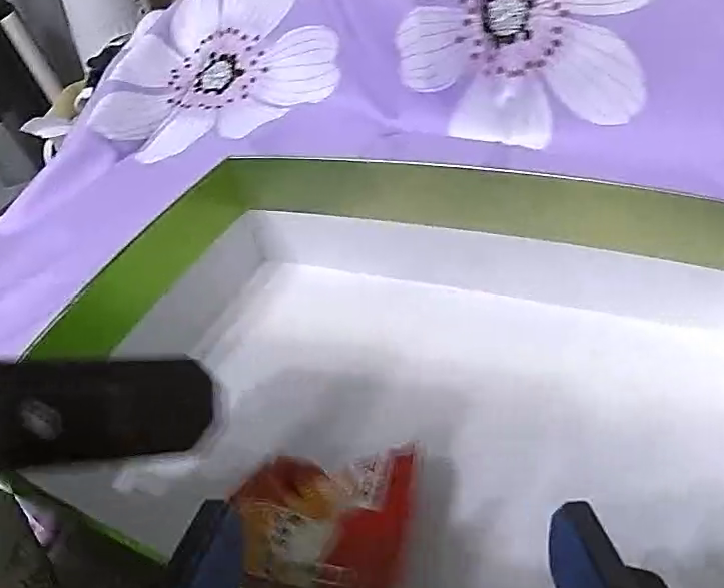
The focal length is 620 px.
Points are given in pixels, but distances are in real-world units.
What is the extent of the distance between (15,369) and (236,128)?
461 millimetres

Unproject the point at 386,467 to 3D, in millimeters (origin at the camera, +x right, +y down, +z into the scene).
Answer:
(8, 60, 209)

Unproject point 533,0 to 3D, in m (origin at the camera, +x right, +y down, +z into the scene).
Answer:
(0.121, -0.219, 0.405)

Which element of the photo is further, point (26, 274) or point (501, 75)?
point (501, 75)

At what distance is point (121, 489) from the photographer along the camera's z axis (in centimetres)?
24.4

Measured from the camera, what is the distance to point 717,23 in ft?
1.118

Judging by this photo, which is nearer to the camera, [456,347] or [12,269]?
[456,347]

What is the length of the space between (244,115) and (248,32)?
9.5 cm

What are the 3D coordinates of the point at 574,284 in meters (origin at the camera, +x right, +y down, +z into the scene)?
(0.096, -0.005, 0.267)

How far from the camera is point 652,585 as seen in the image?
8.0 centimetres

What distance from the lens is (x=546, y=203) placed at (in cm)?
24.9

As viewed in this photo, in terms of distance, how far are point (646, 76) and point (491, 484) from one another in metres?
0.320

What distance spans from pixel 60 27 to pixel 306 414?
139.4 centimetres

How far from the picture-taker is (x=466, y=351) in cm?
27.0

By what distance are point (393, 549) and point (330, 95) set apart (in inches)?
17.08

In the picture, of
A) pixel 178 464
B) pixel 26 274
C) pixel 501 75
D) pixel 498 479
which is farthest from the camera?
pixel 501 75

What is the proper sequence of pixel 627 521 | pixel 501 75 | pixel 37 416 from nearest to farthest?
pixel 37 416, pixel 627 521, pixel 501 75

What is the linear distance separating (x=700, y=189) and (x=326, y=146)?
0.265 meters

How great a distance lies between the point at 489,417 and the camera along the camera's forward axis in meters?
0.239

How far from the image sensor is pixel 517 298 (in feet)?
0.942

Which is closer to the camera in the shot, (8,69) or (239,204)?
(239,204)

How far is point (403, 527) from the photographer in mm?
190

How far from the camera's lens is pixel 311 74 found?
533 millimetres
